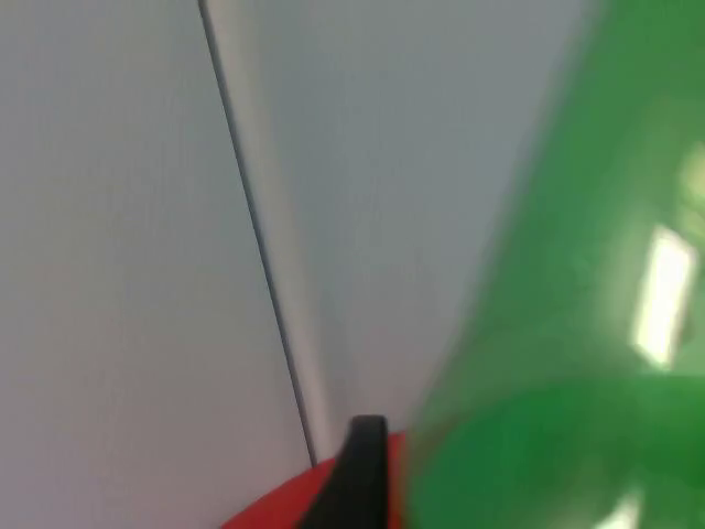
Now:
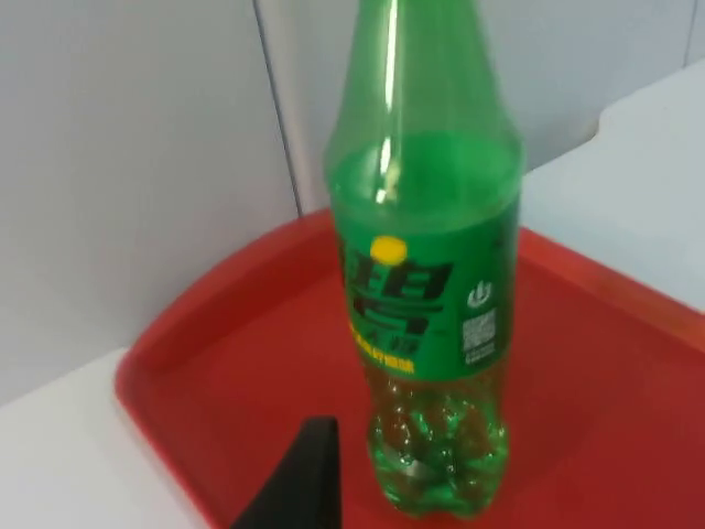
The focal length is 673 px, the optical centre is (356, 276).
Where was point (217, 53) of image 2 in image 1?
[176, 244]
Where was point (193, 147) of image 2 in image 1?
[136, 387]
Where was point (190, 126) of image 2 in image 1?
[131, 356]
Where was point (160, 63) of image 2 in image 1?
[80, 262]
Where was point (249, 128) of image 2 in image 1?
[228, 351]
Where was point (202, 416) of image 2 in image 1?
out of view
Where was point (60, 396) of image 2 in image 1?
out of view
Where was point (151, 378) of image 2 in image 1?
out of view
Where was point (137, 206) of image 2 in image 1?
[37, 493]
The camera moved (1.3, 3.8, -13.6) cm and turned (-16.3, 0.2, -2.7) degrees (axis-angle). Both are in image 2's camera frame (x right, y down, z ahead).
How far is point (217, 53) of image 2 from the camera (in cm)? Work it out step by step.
In image 1: (176, 244)
Lens distortion: small
With the camera's turn undone = (176, 244) rotated by (16.3, -0.2, 2.7) degrees = (169, 35)
Shift in x = 169 − 217 = -48 px
Pixels from centre = 169 − 356 = -187 px
Depth = (focal length × move right − pixels from centre × move ahead) / shift = (673 × 1.3 − (-187) × (-13.6)) / (-48) = (874.9 − 2543.2) / (-48) = -1668.3 / (-48) = 34.8 cm
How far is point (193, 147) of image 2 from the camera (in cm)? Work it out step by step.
In image 1: (136, 387)
Lens distortion: small
With the camera's turn undone = (136, 387) rotated by (16.3, -0.2, 2.7) degrees = (134, 184)
Shift in x = 134 − 193 = -59 px
Pixels from centre = 134 − 356 = -222 px
Depth = (focal length × move right − pixels from centre × move ahead) / shift = (673 × 1.3 − (-222) × (-13.6)) / (-59) = (874.9 − 3019.2) / (-59) = -2144.3 / (-59) = 36.3 cm
